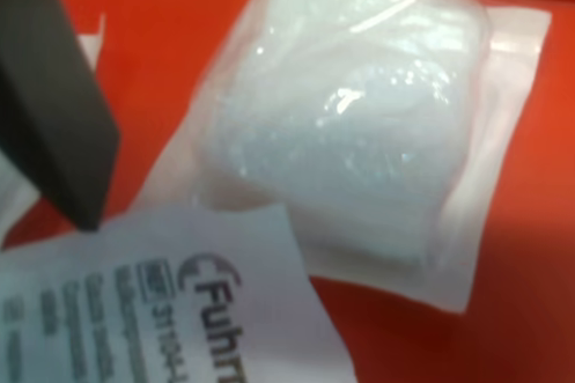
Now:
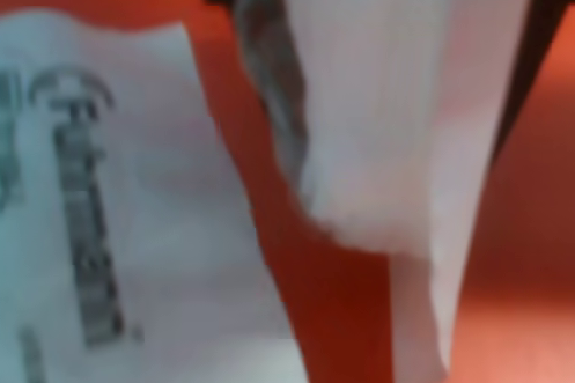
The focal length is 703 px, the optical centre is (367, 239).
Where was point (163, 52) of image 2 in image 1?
[271, 227]
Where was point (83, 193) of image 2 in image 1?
[230, 368]
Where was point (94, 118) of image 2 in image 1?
[229, 298]
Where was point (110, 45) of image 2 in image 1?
[230, 226]
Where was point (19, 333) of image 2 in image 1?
out of view
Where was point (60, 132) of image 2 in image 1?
[206, 313]
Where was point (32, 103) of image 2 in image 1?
[182, 289]
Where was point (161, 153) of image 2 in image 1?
[284, 326]
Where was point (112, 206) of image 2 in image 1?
[254, 379]
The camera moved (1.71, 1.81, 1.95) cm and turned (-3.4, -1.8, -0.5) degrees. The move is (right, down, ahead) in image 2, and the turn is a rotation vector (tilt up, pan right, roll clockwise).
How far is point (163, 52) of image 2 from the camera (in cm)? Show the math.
Match in image 1: (271, 227)
Lens distortion: small
With the camera's turn undone = (271, 227) rotated by (3.4, 1.8, 0.5) degrees = (293, 185)
Shift in y = 185 − 52 = 133 px
Pixels from centre = 185 − 239 = -54 px
Depth = (focal length × move down − pixels from centre × move ahead) ÷ shift = (703 × 1.81 − (-54) × 1.95) ÷ 133 = (1272.43 − (-105.3)) ÷ 133 = 1377.73 ÷ 133 = 10.4 cm
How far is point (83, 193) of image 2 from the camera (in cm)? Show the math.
Match in image 1: (230, 368)
Lens distortion: small
With the camera's turn undone = (230, 368) rotated by (3.4, 1.8, 0.5) degrees = (253, 324)
Shift in x = 253 − 83 = 170 px
Pixels from centre = 253 − 367 = -114 px
Depth = (focal length × move right − pixels from centre × move ahead) ÷ shift = (703 × 1.71 − (-114) × 1.95) ÷ 170 = (1202.13 − (-222.3)) ÷ 170 = 1424.43 ÷ 170 = 8.4 cm
